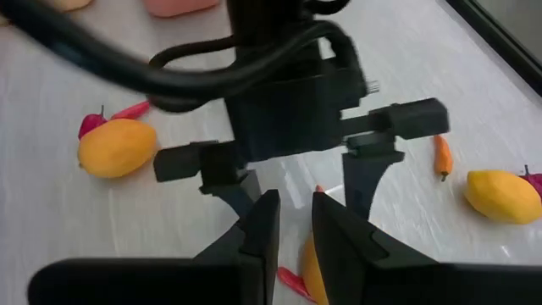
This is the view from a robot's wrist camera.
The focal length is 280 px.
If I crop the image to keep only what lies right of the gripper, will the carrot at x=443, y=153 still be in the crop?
yes
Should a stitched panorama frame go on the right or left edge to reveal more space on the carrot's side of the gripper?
right
